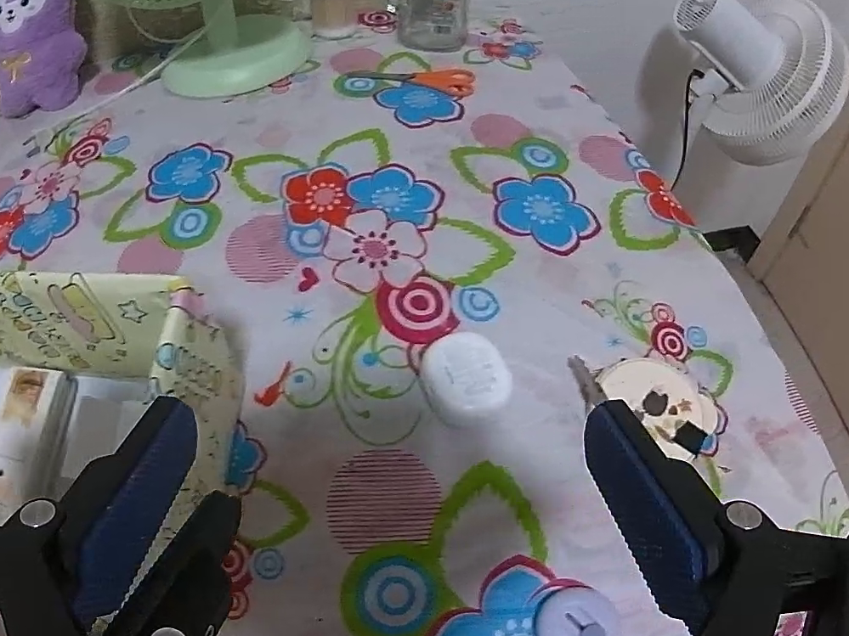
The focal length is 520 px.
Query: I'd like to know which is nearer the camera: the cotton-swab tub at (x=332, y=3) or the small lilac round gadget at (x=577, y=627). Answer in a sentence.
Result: Checking the cotton-swab tub at (x=332, y=3) against the small lilac round gadget at (x=577, y=627), the one with less depth is the small lilac round gadget.
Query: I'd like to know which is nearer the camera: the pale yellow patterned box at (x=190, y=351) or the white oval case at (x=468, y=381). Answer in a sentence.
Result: Checking the pale yellow patterned box at (x=190, y=351) against the white oval case at (x=468, y=381), the one with less depth is the pale yellow patterned box.
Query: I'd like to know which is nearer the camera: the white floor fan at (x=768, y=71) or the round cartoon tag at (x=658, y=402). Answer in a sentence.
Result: Checking the white floor fan at (x=768, y=71) against the round cartoon tag at (x=658, y=402), the one with less depth is the round cartoon tag.
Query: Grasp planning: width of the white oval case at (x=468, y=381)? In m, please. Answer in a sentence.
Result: To fit around the white oval case at (x=468, y=381), the fingers should spread 0.045 meters.
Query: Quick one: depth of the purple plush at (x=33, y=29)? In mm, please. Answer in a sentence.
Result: The estimated depth of the purple plush at (x=33, y=29) from the camera is 441 millimeters.
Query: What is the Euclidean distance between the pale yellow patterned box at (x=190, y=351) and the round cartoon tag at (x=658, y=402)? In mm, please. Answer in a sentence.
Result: The 3D distance between the pale yellow patterned box at (x=190, y=351) and the round cartoon tag at (x=658, y=402) comes to 248 millimeters.
